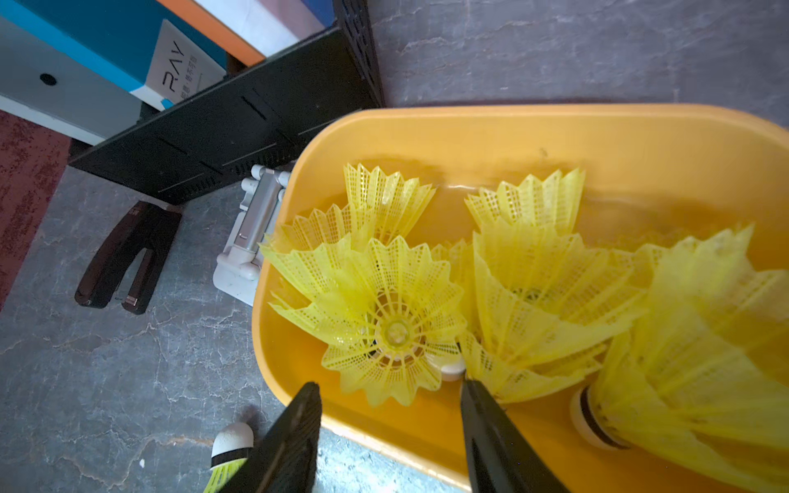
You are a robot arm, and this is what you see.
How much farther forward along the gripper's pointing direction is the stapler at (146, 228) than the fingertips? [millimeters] 186 mm.
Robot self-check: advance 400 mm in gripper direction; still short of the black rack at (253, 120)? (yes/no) No.
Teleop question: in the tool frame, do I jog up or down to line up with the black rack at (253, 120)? Up.
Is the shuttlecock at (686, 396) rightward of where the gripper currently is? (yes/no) Yes.
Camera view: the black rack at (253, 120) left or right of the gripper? Left.
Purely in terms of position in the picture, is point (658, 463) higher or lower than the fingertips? Lower.
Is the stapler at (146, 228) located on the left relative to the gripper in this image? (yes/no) Yes.
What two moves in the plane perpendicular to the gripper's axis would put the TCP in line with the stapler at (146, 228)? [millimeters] Left: 243 mm, down: 24 mm.
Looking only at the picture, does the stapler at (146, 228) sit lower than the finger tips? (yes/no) No.
